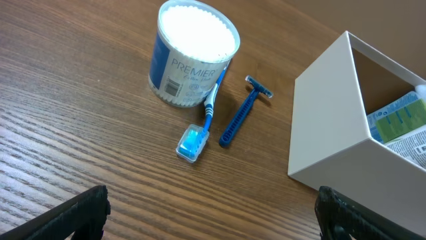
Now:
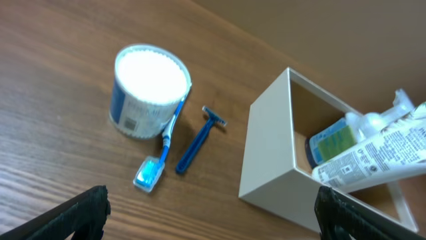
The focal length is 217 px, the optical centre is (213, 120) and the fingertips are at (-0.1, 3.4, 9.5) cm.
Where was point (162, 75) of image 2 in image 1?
[208, 32]
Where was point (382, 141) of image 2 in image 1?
out of view
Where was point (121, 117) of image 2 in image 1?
[162, 79]
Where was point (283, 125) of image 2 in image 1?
[347, 92]
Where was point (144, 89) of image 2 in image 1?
[190, 45]
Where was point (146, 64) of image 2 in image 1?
[191, 20]
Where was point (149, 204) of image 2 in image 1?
[193, 175]
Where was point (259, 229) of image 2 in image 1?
[310, 210]
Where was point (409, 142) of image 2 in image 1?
out of view
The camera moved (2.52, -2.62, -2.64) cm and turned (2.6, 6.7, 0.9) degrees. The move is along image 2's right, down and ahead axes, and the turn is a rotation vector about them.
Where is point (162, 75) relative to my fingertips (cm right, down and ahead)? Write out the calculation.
In image 1: (208, 32)
Lens distortion: small
With the camera's turn undone = (208, 32) rotated by (-2.6, -6.7, -0.9) degrees = (181, 43)
Parallax in y = 43 - 75 = -32 px
Pixels from centre = 43 - 120 = -77 px
Depth = (focal length × move down - pixels from centre × move ahead) / parallax = (217 × (-2.62) - (-77) × (-2.64)) / (-32) = (-568.54 - 203.28) / (-32) = -771.82 / (-32) = 24.1 cm
Right of the camera ≈ -5.8 cm
Down from the camera ≈ -5.1 cm
From the fingertips = (right, down, depth) - fingertips = (-5.8, -5.1, 24.1) - (-0.1, 3.4, 9.5) = (-5.7, -8.5, 14.6) cm
Between the fingers? no
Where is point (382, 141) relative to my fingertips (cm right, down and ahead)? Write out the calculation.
In image 1: out of view, so can't triangulate
Depth by eye ≈ 26.0 cm
Right of the camera ≈ 20.5 cm
Down from the camera ≈ 2.5 cm
From the fingertips = (right, down, depth) - fingertips = (20.5, 2.5, 26.0) - (-0.1, 3.4, 9.5) = (20.6, -0.9, 16.5) cm
Between the fingers? no
